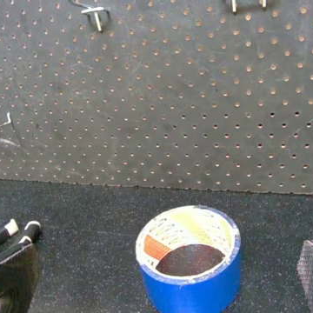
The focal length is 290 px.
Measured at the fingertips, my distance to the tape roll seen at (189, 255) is 20.1 centimeters.
